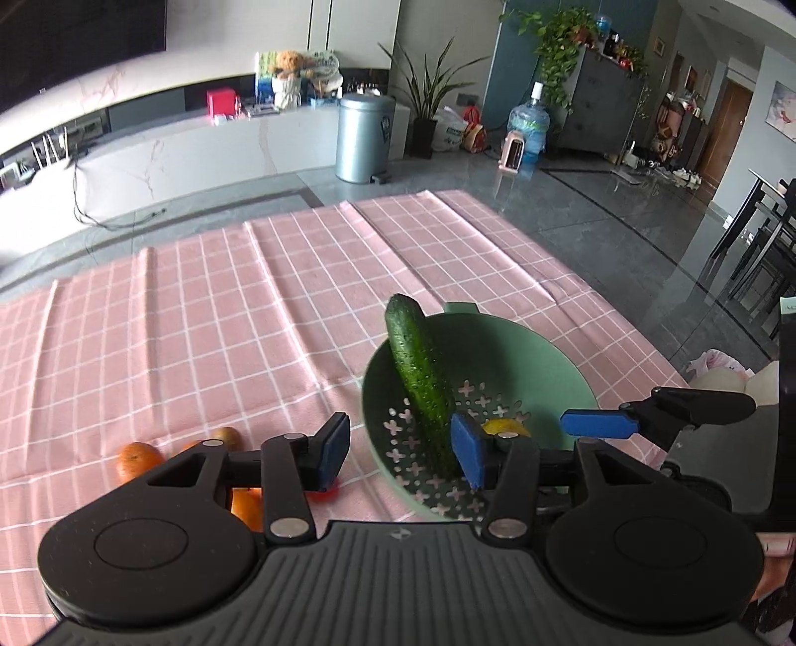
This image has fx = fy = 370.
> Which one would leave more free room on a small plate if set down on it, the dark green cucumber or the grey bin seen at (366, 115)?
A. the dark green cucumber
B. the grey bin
A
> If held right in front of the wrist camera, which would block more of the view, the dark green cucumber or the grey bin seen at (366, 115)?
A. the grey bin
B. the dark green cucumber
A
